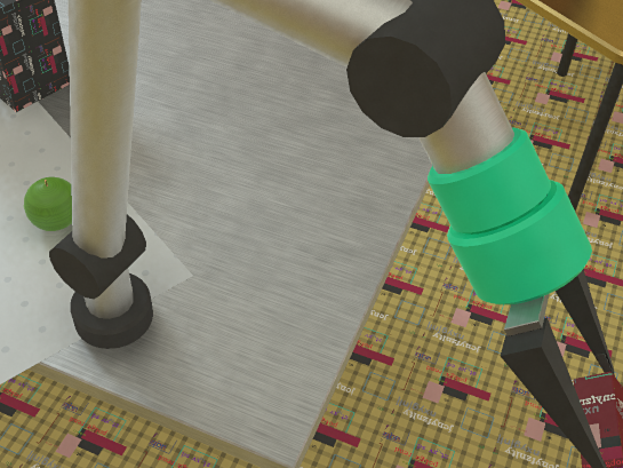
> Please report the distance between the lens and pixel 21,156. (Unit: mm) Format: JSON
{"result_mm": 1182}
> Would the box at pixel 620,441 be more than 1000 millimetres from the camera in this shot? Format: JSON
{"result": false}
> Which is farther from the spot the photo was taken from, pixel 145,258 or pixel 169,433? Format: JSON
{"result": "pixel 169,433"}
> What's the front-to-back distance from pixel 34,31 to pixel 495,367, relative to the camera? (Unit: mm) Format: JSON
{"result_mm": 578}
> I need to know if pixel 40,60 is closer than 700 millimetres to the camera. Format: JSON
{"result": false}
